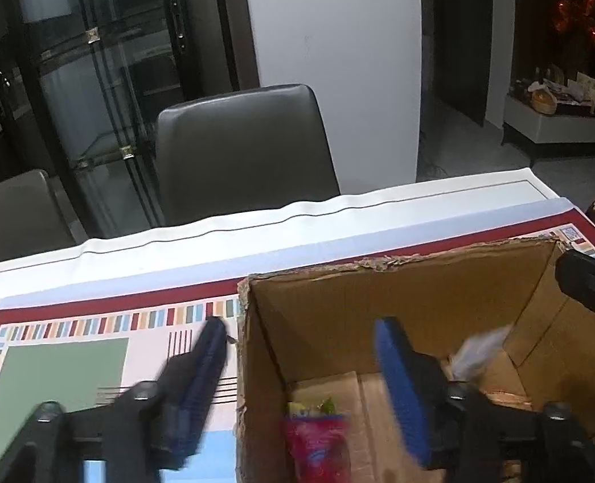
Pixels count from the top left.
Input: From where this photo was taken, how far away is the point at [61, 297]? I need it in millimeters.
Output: 433 mm
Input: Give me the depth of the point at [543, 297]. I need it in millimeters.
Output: 231 mm
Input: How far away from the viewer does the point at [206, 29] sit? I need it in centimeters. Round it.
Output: 104 cm
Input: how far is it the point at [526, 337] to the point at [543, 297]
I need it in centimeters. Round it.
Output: 5 cm
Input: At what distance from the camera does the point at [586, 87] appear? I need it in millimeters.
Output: 1666 mm
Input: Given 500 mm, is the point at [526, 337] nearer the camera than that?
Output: yes
